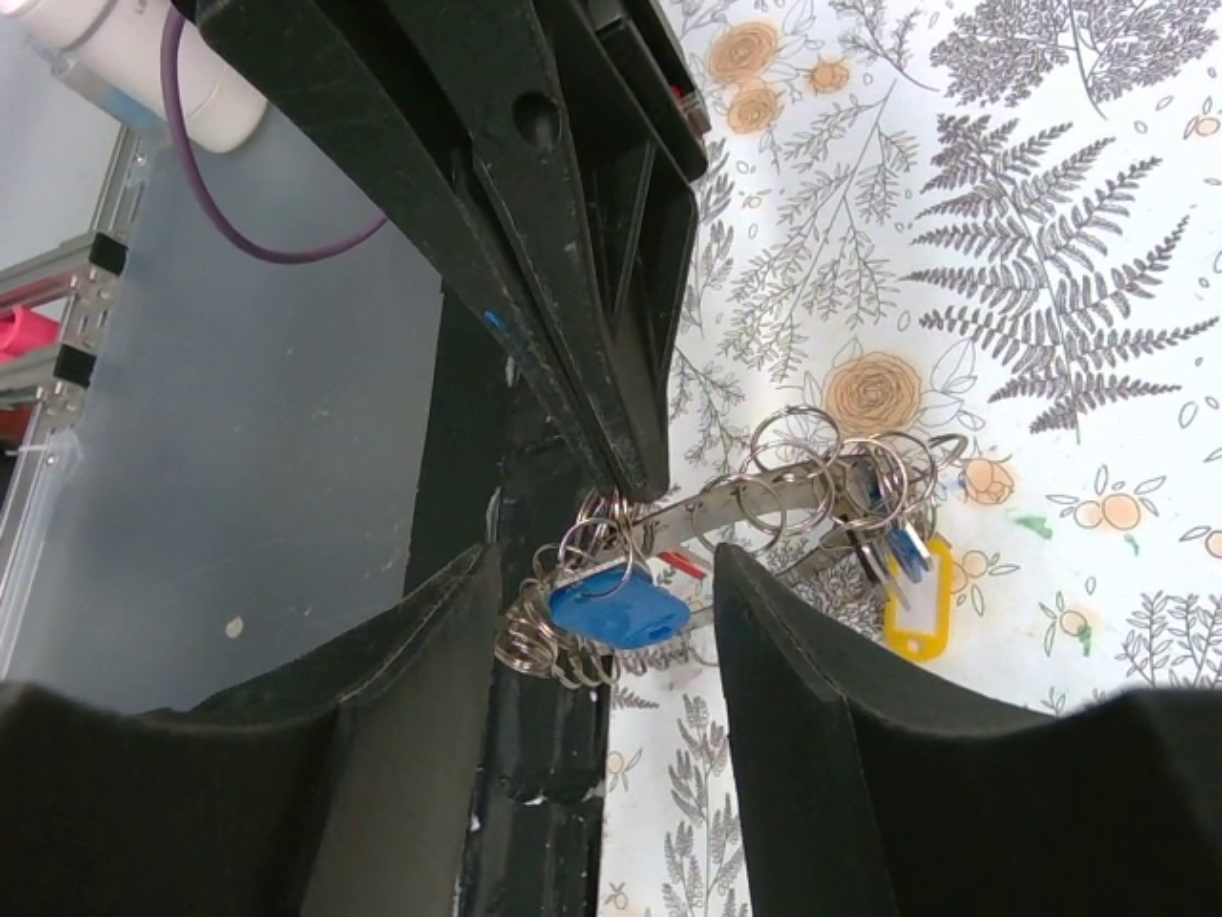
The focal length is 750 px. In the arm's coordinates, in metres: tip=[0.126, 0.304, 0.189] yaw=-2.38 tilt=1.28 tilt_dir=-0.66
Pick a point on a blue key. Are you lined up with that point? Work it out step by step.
Blue key: at (642, 616)
Where the gripper would land if lowered straight down: (637, 579)
Offset right in the picture ≈ -0.002 m
Offset up in the picture ≈ -0.006 m
Picture right, in the arm's axes = (cos(yaw), sin(yaw)) = (cos(-2.38), sin(-2.38)) = (-0.724, -0.690)
Picture up, in the arm's axes = (-sin(yaw), cos(yaw)) = (0.690, -0.724)
Move = offset right × picture right + offset up × picture up = -0.002 × (-0.724, -0.690) + (-0.006) × (0.690, -0.724) = (-0.003, 0.006) m
Goal = tip + move = (0.126, 0.304) + (-0.003, 0.006) = (0.123, 0.310) m
Distance to move = √((-0.003)² + 0.006²) = 0.007 m
Lined up (within 0.02 m)? 0.007 < 0.02, so yes
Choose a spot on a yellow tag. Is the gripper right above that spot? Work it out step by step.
Yellow tag: at (919, 629)
Where the gripper would land if lowered straight down: (637, 579)
Offset right in the picture ≈ 0.044 m
Offset up in the picture ≈ 0.009 m (as if seen from straight overhead; perspective puts the point's pixel below the landing spot)
Picture right, in the arm's axes = (cos(yaw), sin(yaw)) = (cos(-2.38), sin(-2.38)) = (-0.724, -0.690)
Picture up, in the arm's axes = (-sin(yaw), cos(yaw)) = (0.690, -0.724)
Move = offset right × picture right + offset up × picture up = 0.044 × (-0.724, -0.690) + 0.009 × (0.690, -0.724) = (-0.026, -0.037) m
Goal = tip + move = (0.126, 0.304) + (-0.026, -0.037) = (0.100, 0.267) m
Distance to move = √((-0.026)² + (-0.037)²) = 0.045 m
Lined up (within 0.02 m)? 0.045 ≥ 0.02, so no
